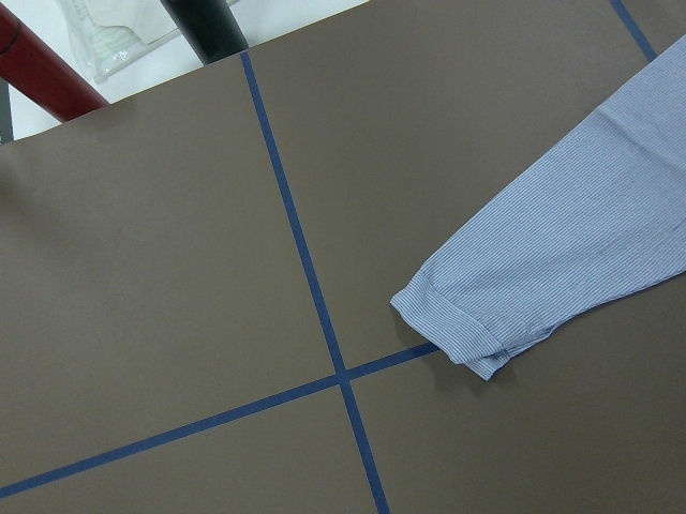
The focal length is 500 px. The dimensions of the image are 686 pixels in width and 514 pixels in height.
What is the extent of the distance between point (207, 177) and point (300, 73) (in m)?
0.159

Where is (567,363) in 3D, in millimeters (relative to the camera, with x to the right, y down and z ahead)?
(197, 91, 439)

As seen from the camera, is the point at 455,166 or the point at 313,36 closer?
the point at 455,166

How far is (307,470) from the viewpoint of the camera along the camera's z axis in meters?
0.450

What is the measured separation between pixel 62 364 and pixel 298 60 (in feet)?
1.377

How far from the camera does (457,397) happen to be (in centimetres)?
44.6

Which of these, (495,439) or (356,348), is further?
(356,348)

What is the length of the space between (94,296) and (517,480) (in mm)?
453

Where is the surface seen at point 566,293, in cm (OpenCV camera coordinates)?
(20.3, 3.1, 45.4)

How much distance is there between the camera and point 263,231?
0.522m

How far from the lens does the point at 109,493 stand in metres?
0.474

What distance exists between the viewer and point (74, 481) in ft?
1.582

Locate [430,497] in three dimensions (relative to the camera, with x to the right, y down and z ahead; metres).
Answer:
(0.074, 0.204, 0.428)

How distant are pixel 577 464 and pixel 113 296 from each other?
47.4 cm

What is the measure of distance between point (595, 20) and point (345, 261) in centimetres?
36.9

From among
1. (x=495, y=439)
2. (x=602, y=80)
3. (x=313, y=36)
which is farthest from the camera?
(x=313, y=36)

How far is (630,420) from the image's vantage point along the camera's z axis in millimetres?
418

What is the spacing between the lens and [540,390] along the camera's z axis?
0.436 meters

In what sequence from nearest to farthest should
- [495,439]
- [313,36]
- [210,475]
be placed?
[495,439] < [210,475] < [313,36]

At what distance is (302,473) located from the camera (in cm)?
45.0

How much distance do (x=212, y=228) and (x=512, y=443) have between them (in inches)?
14.15

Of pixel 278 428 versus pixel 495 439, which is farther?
pixel 278 428

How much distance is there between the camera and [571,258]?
0.461m
